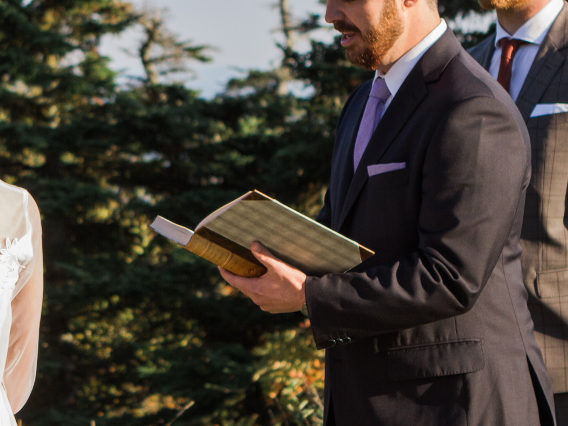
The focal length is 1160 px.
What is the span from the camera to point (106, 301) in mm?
18086

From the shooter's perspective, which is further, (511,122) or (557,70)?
(557,70)

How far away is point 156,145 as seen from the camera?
1848 cm

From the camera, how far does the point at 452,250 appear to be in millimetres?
2513

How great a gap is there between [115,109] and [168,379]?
14.4ft

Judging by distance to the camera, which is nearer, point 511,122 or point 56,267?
point 511,122

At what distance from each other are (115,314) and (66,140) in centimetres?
291

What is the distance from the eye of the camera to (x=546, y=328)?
340cm

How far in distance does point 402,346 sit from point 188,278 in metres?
14.7

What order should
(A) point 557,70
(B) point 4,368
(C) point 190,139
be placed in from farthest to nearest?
1. (C) point 190,139
2. (A) point 557,70
3. (B) point 4,368

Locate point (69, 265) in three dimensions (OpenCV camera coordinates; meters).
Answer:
(-3.26, 0.80, 17.55)

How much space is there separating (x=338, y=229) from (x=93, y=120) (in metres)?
15.8

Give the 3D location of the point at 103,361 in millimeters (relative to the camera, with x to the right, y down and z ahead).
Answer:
(-2903, 2394, 18627)

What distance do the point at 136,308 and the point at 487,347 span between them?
51.8 ft

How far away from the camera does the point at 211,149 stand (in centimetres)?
1806

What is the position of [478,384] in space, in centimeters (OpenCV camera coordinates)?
(42, 37, 263)

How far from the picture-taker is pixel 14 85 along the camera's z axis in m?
19.4

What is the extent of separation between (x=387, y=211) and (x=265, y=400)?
46.5 feet

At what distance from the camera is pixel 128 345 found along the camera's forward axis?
18303 mm

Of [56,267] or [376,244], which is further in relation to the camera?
[56,267]

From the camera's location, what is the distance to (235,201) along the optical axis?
2.36 m

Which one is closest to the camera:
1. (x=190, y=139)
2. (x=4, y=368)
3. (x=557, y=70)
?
(x=4, y=368)

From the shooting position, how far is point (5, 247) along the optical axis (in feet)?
7.28
